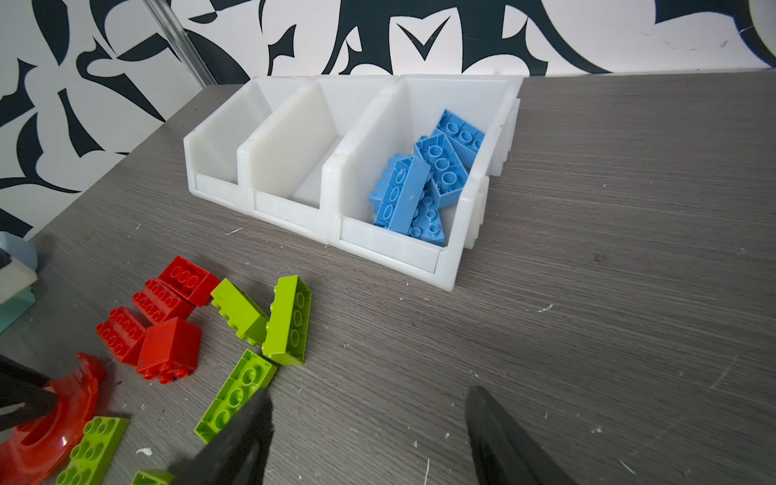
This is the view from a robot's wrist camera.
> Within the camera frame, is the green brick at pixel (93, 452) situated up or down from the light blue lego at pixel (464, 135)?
Down.
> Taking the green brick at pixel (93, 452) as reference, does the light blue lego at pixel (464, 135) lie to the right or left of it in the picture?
Right.
